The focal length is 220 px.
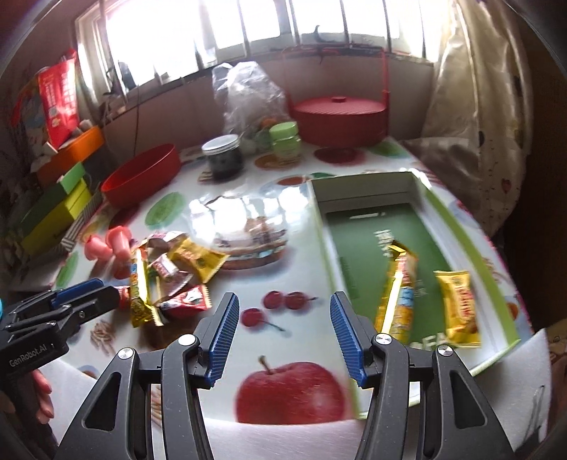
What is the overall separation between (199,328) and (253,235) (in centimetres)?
17.7

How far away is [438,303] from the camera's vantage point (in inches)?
6.08

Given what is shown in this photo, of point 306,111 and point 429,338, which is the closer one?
point 429,338

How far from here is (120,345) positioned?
0.172m

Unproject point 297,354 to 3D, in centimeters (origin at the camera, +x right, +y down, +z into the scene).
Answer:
(1.1, 9.1, 15.7)

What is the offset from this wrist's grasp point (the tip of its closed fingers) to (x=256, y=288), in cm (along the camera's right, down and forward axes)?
(-2.7, 1.0, 7.7)

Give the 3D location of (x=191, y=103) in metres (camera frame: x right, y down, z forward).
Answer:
(-0.263, -0.397, 0.498)

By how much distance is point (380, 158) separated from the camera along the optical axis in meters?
0.350

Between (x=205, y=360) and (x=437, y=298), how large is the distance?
0.632 feet

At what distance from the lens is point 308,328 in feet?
0.559

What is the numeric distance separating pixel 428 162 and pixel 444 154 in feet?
0.186

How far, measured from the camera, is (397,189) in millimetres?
261

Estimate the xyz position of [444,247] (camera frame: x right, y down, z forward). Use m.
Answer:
(0.179, 0.007, 0.194)

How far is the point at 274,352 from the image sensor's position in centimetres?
16.0

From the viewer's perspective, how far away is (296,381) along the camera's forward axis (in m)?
0.141

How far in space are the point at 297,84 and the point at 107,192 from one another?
54.1cm

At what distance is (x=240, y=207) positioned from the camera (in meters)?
0.302

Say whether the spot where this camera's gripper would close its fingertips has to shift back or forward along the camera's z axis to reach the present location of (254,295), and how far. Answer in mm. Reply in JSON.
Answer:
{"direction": "forward", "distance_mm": 72}

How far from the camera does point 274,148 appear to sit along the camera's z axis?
376 mm

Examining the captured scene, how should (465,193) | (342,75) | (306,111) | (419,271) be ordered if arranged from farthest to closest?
(342,75)
(465,193)
(306,111)
(419,271)

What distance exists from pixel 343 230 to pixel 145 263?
0.798 ft

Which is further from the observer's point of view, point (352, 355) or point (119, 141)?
point (119, 141)

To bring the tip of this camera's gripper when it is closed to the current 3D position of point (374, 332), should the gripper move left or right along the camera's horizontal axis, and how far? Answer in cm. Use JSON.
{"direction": "right", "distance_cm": 3.8}

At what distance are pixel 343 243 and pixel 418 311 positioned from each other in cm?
10.5

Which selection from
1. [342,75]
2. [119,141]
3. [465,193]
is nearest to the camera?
[465,193]

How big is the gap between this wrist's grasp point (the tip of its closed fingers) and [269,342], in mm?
63
